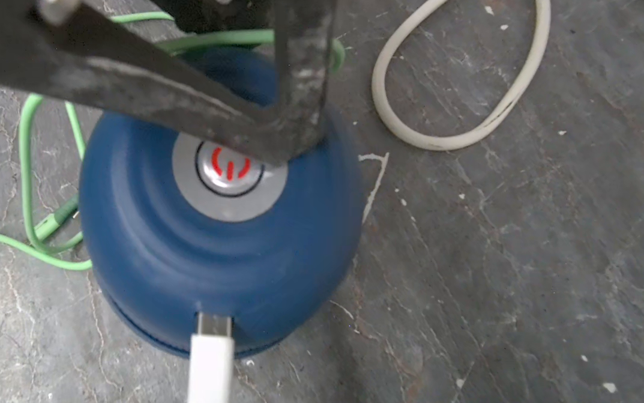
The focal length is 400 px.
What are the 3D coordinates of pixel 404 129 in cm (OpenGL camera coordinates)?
(4.3, 3.8, -25.0)

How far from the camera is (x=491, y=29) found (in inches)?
11.67

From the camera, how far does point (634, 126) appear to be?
303 millimetres

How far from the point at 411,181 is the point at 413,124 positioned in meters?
0.034

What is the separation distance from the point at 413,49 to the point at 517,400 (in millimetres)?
190

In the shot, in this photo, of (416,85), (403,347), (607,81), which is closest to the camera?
(403,347)

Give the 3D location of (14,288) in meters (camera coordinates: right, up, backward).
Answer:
(-0.150, -0.040, -0.166)

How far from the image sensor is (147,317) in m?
0.088

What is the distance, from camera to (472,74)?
28.2 centimetres

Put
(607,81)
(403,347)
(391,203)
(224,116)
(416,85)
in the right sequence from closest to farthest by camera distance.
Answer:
(224,116) → (403,347) → (391,203) → (416,85) → (607,81)

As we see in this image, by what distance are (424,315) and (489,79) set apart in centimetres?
14.4

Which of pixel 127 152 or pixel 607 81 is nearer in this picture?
pixel 127 152

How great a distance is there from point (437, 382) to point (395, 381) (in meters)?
0.021

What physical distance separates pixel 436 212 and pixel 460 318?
2.09 inches

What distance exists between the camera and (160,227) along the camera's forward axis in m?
0.086

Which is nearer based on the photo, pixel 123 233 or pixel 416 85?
pixel 123 233

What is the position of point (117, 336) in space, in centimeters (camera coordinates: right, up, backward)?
(-9.8, -6.2, -17.6)

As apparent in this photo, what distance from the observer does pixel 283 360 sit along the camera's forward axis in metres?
0.199

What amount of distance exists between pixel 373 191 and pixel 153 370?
146 millimetres

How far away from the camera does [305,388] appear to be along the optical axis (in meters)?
0.198

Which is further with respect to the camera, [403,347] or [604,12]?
[604,12]

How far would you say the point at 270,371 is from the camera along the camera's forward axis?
0.639 ft

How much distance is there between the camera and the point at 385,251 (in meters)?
0.231
